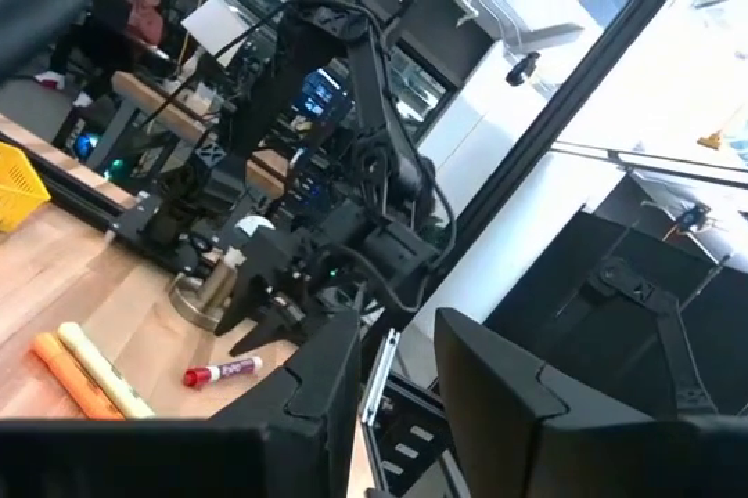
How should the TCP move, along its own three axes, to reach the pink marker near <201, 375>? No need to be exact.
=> In the end effector's own frame, reaching the pink marker near <201, 375> takes a move of 18 centimetres to the left, 23 centimetres down and 30 centimetres forward.
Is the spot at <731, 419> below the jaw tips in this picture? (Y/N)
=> Y.
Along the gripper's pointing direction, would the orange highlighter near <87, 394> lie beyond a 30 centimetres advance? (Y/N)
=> N
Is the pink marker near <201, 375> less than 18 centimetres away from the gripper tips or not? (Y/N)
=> N
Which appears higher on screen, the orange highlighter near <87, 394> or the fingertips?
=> The fingertips are higher in the shot.
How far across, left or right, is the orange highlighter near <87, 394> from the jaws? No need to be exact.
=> Roughly 23 centimetres to the left for the orange highlighter near <87, 394>.
